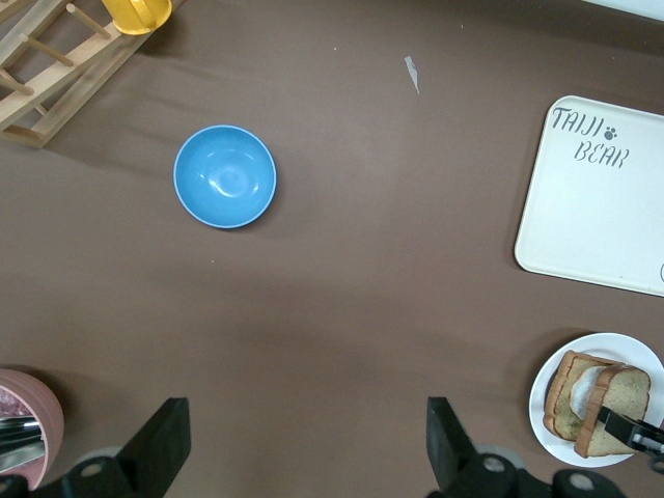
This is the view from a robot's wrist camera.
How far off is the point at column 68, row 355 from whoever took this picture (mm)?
approx. 598 mm
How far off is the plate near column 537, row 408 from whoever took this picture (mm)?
approx. 619 mm
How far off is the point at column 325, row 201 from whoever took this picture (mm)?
approx. 588 mm
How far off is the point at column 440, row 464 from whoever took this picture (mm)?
approx. 128 mm
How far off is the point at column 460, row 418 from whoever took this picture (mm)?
approx. 639 mm
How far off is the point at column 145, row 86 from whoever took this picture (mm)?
approx. 556 mm
